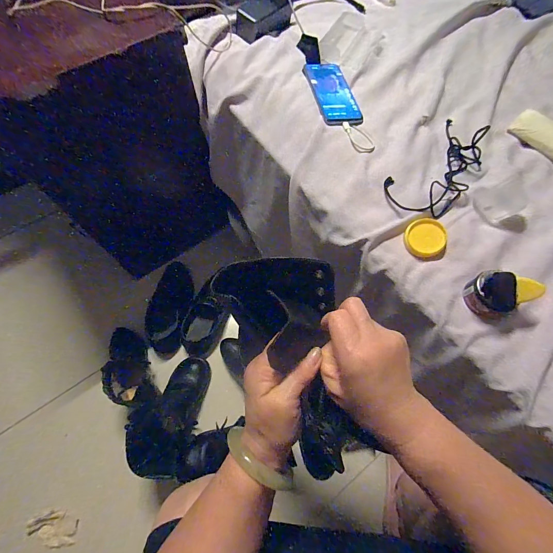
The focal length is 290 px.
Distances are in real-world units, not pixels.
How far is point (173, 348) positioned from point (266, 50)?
746 mm

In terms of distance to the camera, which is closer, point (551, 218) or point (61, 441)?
point (551, 218)

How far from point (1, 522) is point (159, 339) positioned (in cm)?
49.7

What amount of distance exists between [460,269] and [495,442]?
0.23 metres

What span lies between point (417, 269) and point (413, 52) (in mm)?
494

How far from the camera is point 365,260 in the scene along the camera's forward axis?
1.511 ft

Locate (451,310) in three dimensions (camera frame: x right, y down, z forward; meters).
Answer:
(0.241, 0.047, 0.405)

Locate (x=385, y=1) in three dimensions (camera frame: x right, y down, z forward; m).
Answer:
(0.255, -0.643, 0.688)

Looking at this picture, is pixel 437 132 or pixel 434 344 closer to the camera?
pixel 434 344

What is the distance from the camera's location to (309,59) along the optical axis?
57.7cm

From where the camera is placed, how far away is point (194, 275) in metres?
0.87

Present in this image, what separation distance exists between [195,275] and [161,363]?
0.857ft

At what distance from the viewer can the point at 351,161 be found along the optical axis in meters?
0.49

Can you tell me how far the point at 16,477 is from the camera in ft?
2.25

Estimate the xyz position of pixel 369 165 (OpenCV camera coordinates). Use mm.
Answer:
(151, -181, 480)

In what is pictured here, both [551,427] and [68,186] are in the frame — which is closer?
[551,427]

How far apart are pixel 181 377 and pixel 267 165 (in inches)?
22.18

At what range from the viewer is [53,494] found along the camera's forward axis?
2.366 feet

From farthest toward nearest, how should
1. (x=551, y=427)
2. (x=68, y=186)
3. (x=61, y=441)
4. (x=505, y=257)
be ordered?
(x=61, y=441) > (x=68, y=186) > (x=505, y=257) > (x=551, y=427)

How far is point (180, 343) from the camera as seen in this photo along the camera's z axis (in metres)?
0.84

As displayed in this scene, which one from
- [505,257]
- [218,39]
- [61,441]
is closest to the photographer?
[505,257]

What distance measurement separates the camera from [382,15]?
67.2cm

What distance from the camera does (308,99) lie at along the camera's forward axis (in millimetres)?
526
